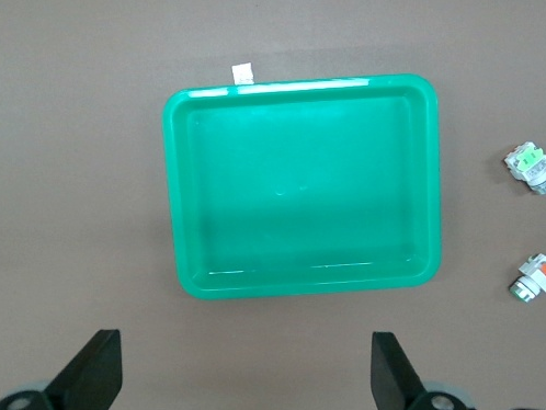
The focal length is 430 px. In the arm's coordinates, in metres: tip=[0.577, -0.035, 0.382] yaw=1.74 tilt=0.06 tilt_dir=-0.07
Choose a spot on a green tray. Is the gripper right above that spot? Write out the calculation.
Green tray: at (304, 183)
Where the gripper would land: (270, 185)
Error right in the picture: about 0.044 m
Error up in the picture: about 0.002 m
Picture right, in the arm's axes = (cos(yaw), sin(yaw)) = (cos(1.74), sin(1.74)) = (-0.168, 0.986)
Picture up, in the arm's axes = (-sin(yaw), cos(yaw)) = (-0.986, -0.168)
Move = error right * picture right + error up * picture up = 0.044 * (-0.168, 0.986) + 0.002 * (-0.986, -0.168) = (-0.009, 0.043) m
Target = tip + move = (0.577, -0.035) + (-0.009, 0.043) = (0.568, 0.008) m
Distance to move = sqrt((-0.009)^2 + 0.043^2) = 0.044 m
Lined up (within 0.02 m)? 0.044 >= 0.02, so no
